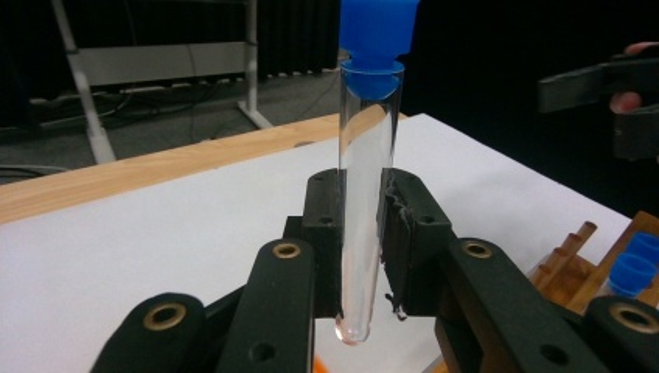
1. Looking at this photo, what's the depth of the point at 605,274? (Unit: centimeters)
22.2
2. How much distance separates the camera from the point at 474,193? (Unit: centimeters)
43.6
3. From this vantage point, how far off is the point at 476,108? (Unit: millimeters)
1041
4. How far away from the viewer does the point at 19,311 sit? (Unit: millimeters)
236
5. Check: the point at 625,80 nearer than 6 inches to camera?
no
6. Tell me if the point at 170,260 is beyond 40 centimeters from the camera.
no
